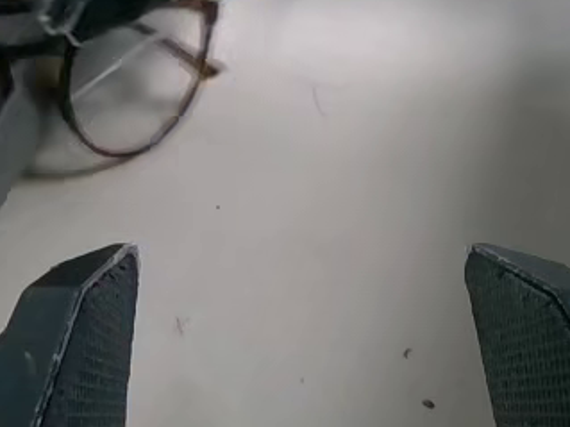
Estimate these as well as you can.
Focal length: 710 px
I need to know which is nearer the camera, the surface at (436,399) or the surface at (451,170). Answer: The surface at (436,399).
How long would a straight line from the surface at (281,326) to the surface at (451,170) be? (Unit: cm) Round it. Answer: The distance is about 8 centimeters.
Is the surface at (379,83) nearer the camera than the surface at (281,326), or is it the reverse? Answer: The surface at (281,326), it seems.
